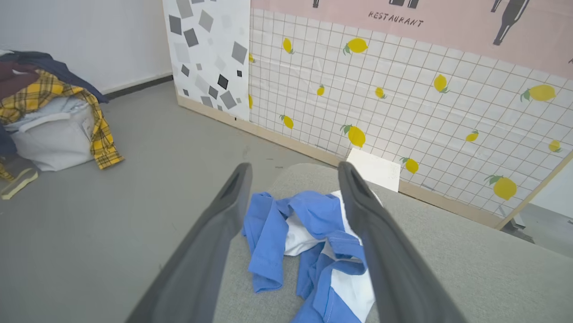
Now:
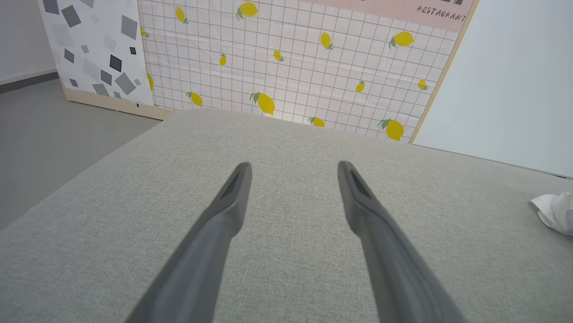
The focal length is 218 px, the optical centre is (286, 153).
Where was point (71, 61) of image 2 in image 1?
[186, 75]
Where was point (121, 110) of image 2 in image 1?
[220, 120]
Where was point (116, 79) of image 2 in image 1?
[221, 95]
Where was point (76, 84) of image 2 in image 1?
[187, 94]
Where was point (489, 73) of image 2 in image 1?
out of view
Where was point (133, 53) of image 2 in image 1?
[239, 75]
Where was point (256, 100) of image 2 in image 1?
[346, 132]
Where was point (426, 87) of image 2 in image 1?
[559, 149]
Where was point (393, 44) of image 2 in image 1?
[526, 96]
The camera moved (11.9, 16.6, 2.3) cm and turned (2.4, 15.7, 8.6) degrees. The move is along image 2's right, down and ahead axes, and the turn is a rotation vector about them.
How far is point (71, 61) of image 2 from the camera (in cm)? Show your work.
In image 1: (186, 75)
Lens distortion: too large to triangulate
Depth by eye ≈ 100.1 cm
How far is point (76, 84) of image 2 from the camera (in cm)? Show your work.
In image 1: (187, 94)
Lens distortion: too large to triangulate
Depth by eye ≈ 106.4 cm
